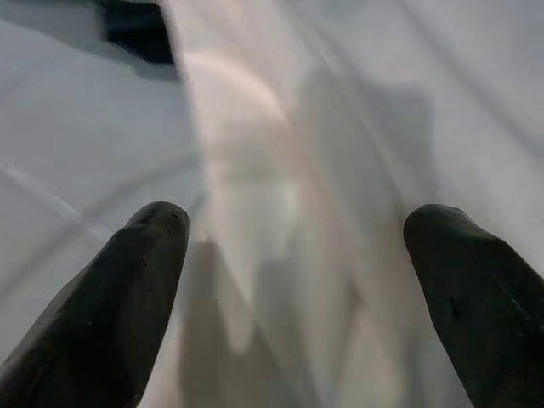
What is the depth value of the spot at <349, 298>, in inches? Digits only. 3.9
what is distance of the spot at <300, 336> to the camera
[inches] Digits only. 3.8
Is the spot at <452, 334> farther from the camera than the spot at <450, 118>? No
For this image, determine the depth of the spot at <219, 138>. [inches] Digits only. 4.6
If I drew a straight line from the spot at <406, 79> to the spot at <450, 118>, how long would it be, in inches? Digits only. 0.8
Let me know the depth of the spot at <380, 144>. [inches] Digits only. 4.4
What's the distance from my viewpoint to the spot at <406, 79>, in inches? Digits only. 5.0
